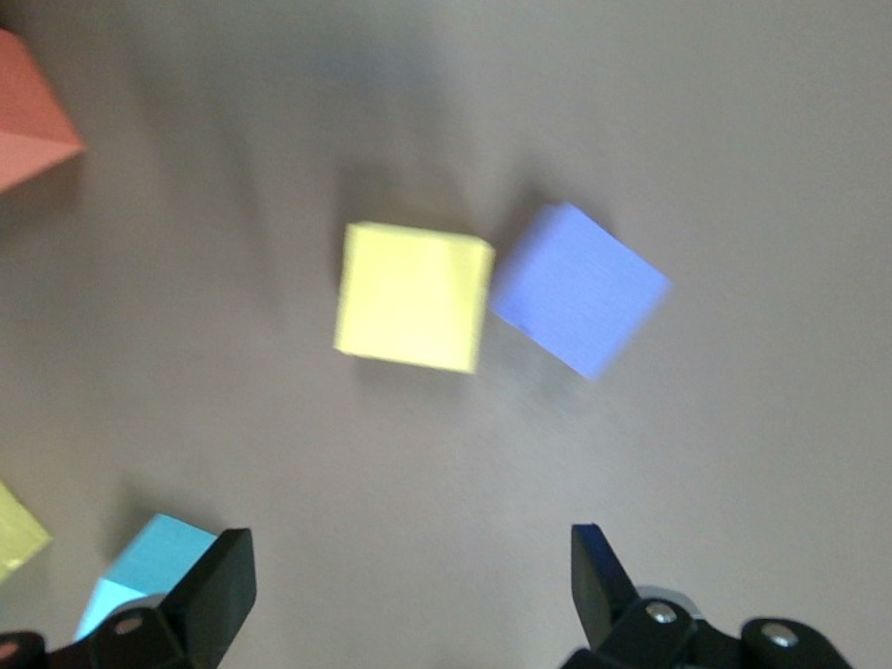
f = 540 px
> If the orange block at x=38, y=138 were pushed sideways until it fit snugly against the blue block at x=572, y=289, which way would it travel in the photo, left or right?
right
> If this shot were printed on clear film and looked at from the back, would the orange block at x=38, y=138 appear on the right or left of the yellow foam cube at x=413, y=285?
right
> If the yellow foam cube at x=413, y=285 slid steadily leftward across the picture while the blue block at x=572, y=289 stayed put, would their side-to-side gap shrink at first?
no
> If y coordinates were measured upward from the bottom edge of the photo, which of the yellow foam cube at x=413, y=285 or the orange block at x=38, y=138 would have the smaller y?
the yellow foam cube
